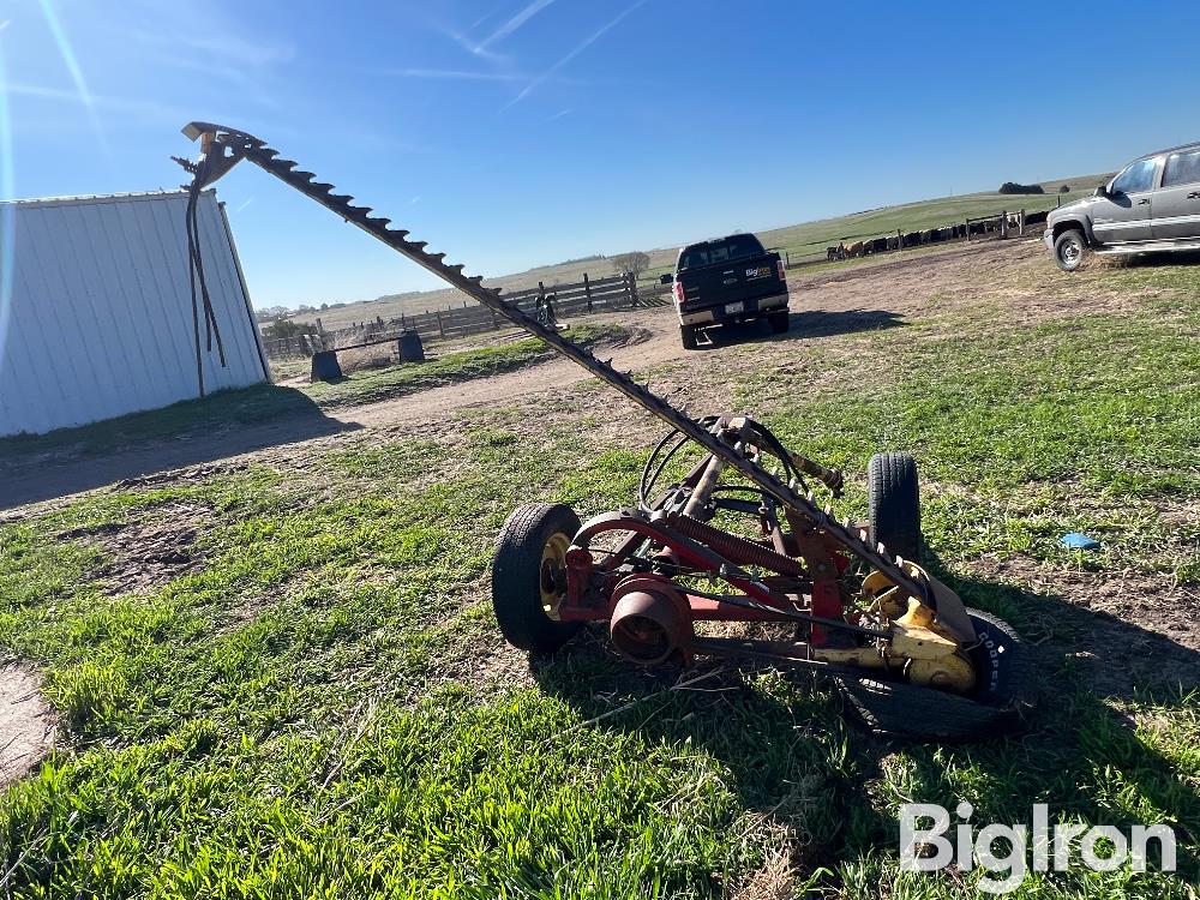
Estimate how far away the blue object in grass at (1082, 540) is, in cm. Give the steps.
Endpoints: (1060, 541), (1099, 541)
Physical span ≈ 20.5 cm
Apparent span = 1099 - 1060 = 39 px
Focal length ≈ 690 px
Distance = focal length · physical span / apparent span = 690 · 20.5 / 39 = 362.7 cm
